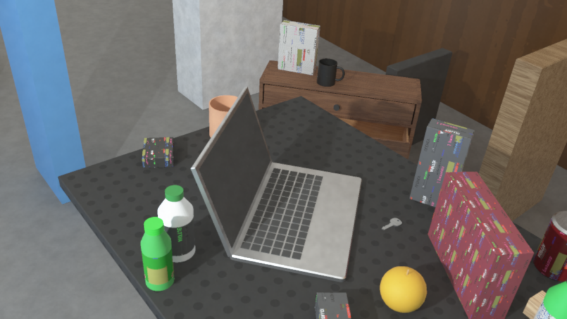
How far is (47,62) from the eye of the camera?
2.035 metres

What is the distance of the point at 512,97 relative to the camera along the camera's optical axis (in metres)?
1.956

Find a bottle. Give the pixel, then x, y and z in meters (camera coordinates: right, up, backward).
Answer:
(178, 223), at (-0.176, -0.107, -0.874)

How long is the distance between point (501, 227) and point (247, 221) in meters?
0.453

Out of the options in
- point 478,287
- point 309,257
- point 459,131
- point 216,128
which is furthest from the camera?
point 216,128

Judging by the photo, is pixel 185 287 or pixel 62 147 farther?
pixel 62 147

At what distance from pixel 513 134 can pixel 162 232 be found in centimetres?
160.9

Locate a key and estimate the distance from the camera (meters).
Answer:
[393,223], 1.041 meters

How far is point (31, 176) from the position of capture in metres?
2.546

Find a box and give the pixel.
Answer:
[478,246]

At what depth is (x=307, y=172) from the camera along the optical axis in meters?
1.153

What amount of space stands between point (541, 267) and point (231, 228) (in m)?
0.565

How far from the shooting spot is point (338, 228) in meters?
1.005

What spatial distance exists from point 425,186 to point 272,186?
0.319m

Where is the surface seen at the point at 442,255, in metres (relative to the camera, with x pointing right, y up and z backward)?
(0.292, -0.176, -0.954)

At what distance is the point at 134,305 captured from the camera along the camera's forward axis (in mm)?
1936

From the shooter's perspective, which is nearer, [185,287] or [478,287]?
[478,287]

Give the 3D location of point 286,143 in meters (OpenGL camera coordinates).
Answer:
(0.007, 0.039, -1.271)

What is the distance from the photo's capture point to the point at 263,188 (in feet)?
3.591

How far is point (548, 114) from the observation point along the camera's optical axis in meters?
2.096
